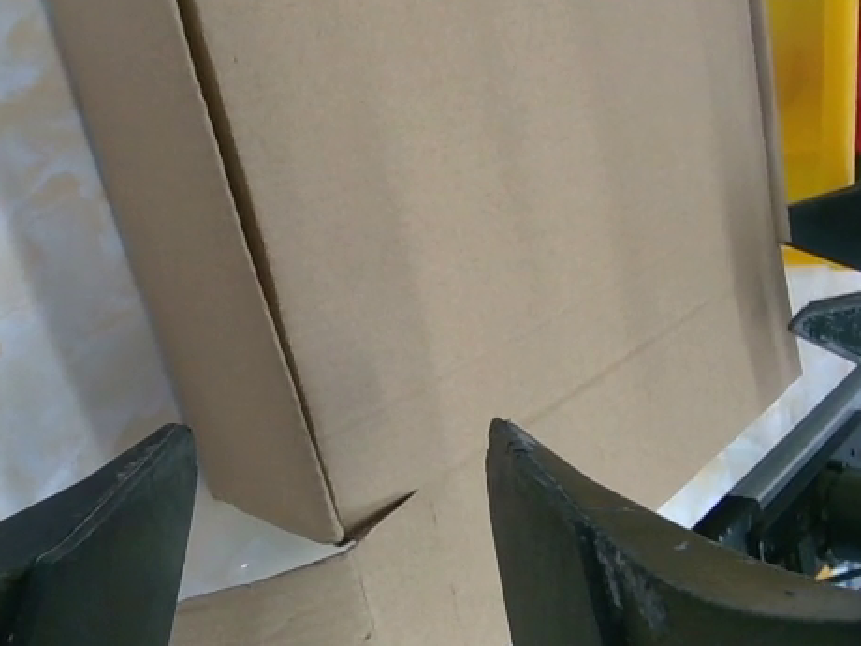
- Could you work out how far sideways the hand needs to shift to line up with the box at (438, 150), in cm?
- right: 2.5 centimeters
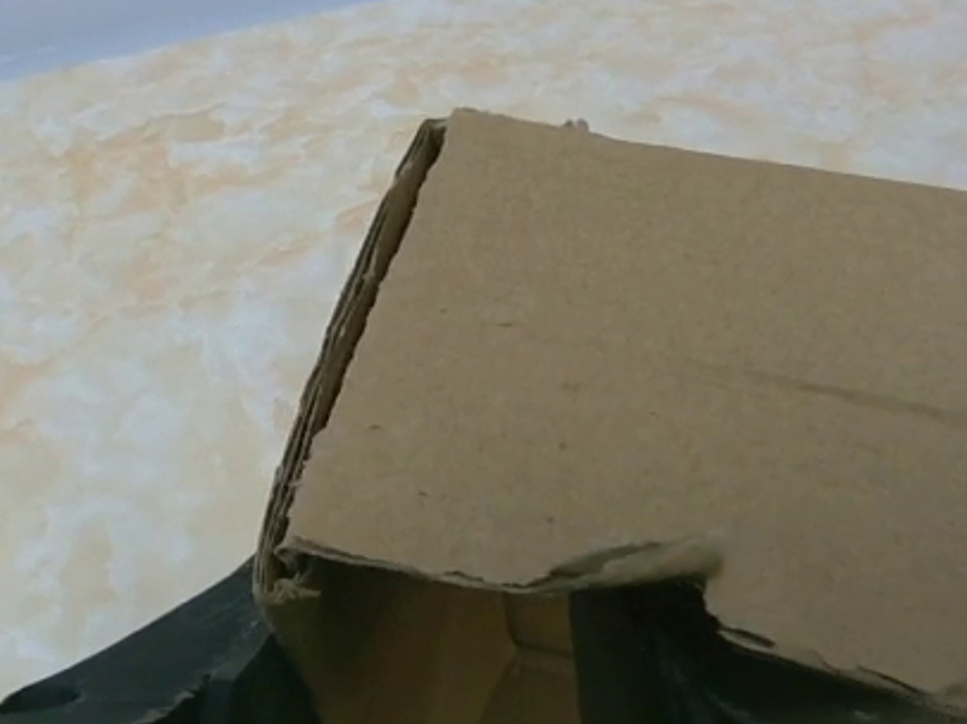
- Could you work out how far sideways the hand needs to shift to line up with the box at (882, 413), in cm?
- right: 4.9 centimeters
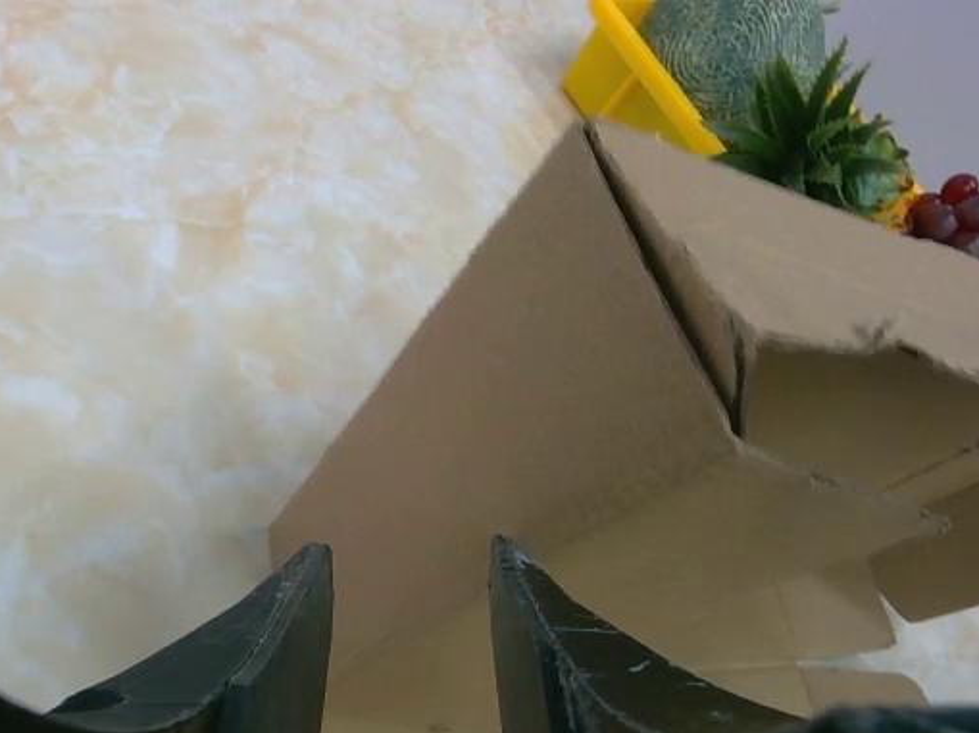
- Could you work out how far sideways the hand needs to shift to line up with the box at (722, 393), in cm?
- right: 4.5 centimeters
